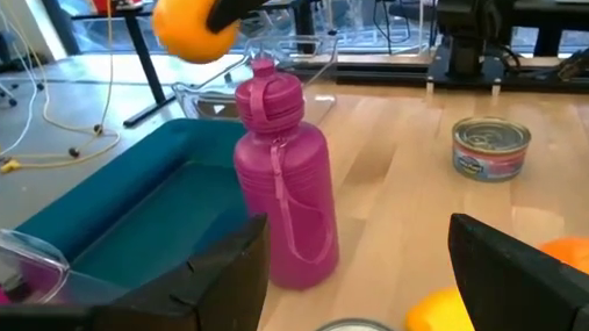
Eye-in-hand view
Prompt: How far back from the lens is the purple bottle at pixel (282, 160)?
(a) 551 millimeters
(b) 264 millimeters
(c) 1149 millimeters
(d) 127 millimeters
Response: b

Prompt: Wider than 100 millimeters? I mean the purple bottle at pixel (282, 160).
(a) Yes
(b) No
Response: b

